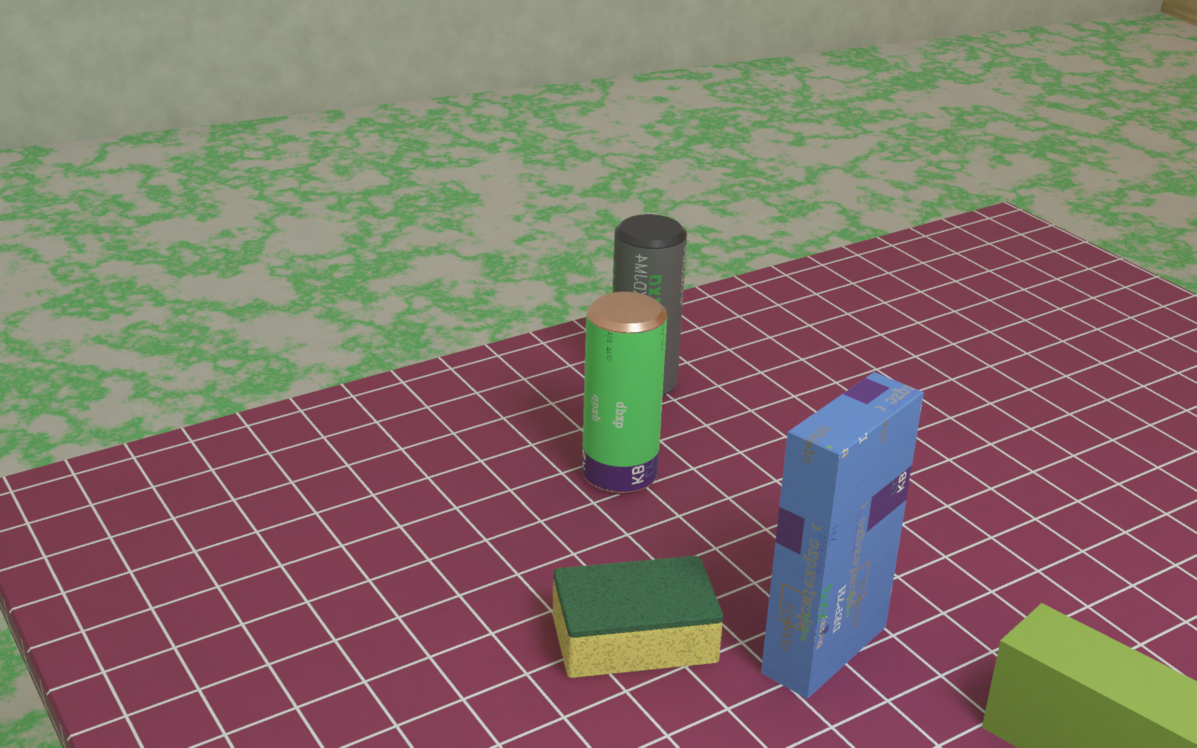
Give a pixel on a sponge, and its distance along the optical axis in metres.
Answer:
[636, 616], 0.864 metres

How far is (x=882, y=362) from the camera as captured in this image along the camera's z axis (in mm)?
1203

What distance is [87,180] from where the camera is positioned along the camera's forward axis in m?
3.031

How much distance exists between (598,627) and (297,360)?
166.2cm

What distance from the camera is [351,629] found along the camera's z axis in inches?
35.57

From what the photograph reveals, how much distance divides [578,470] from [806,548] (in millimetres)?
273

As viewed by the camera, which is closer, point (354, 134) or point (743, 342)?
point (743, 342)

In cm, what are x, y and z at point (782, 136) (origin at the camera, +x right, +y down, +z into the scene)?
(41.1, -53.0, 335.0)

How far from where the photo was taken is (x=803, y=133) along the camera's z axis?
3374 millimetres

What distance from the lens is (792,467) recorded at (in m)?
0.802

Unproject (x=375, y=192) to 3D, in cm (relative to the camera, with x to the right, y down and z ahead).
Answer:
(-45.0, -36.7, 302.4)

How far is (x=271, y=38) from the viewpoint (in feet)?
10.756

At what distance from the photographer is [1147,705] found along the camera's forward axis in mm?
774

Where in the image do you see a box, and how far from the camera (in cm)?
(839, 530), 81.1 cm

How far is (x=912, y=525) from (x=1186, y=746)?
0.933 ft

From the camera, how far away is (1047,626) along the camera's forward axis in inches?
32.51

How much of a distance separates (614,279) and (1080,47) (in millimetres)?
3231

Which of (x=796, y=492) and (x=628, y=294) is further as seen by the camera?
(x=628, y=294)

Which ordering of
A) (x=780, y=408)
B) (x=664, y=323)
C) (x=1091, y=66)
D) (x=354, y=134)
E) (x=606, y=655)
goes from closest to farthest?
(x=606, y=655), (x=664, y=323), (x=780, y=408), (x=354, y=134), (x=1091, y=66)
